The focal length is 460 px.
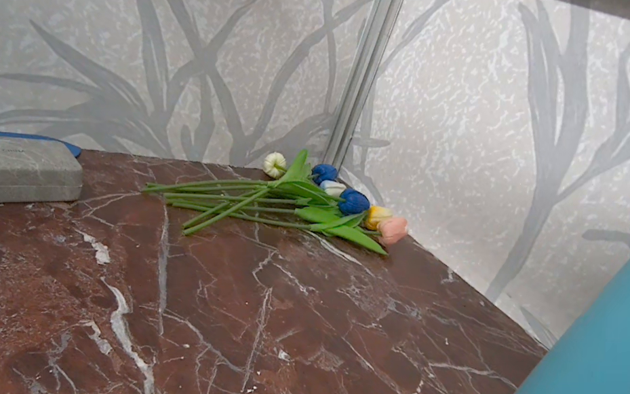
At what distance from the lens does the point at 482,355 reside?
485 millimetres

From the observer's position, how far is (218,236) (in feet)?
1.660

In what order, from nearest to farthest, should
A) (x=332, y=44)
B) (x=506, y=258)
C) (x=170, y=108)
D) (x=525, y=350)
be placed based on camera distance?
(x=525, y=350) < (x=506, y=258) < (x=170, y=108) < (x=332, y=44)

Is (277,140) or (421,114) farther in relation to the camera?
(277,140)

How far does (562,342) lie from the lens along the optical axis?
0.235 m

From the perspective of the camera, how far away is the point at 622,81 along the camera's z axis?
0.569 m

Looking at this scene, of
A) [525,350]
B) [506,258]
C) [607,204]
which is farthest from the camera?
[506,258]

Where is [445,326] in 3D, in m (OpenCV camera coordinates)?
(0.147, 0.140, 0.512)

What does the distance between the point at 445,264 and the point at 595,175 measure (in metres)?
0.216

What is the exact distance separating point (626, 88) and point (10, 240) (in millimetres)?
667

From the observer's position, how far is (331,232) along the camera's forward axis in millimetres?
610

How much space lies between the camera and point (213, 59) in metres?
0.719

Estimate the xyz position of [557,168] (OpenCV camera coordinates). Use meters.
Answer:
(0.316, -0.031, 0.613)

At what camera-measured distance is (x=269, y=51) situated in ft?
2.506

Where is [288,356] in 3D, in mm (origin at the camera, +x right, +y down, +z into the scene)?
(-23, 126, 370)

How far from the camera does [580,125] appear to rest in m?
0.599

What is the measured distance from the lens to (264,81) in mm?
783

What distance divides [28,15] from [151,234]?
0.314 m

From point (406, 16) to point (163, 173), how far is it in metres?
0.489

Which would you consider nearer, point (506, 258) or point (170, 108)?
point (506, 258)

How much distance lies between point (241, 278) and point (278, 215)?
0.568 feet

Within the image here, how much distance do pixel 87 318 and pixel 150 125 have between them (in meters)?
0.425

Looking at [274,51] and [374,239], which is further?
[274,51]
